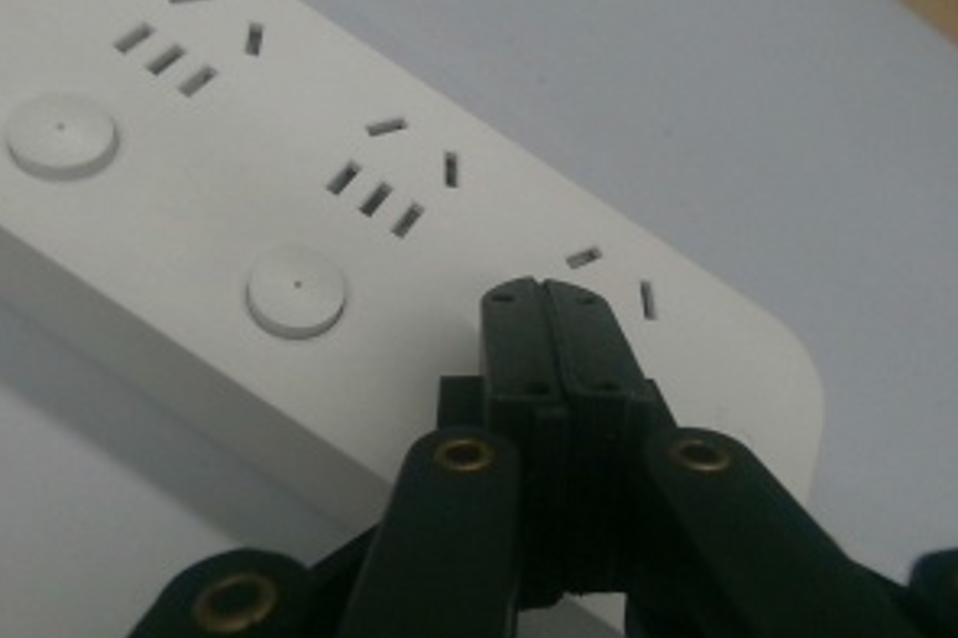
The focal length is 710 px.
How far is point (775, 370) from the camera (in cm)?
12.8
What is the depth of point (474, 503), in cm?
6.3
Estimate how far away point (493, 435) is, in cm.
7.3
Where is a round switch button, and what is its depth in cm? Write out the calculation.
Pixel: (296, 289)
Edge pixels: (247, 294), (344, 294)
Apparent span = 344 − 247 = 97 px
Real span ≈ 1.4 cm
Depth = focal length × real span / apparent span = 710 × 1.4 / 97 = 10.2 cm
